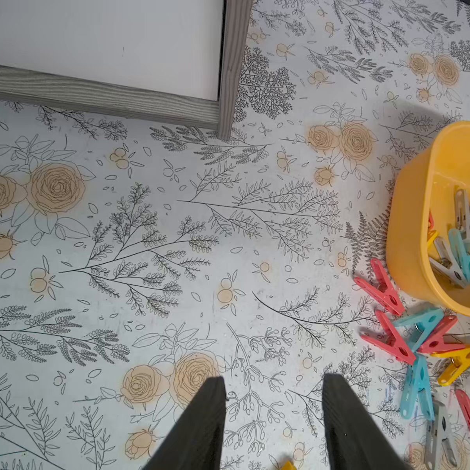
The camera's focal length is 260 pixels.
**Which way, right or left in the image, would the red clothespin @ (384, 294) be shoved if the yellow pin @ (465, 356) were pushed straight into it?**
left

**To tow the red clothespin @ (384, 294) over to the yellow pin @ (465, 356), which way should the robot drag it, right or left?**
right

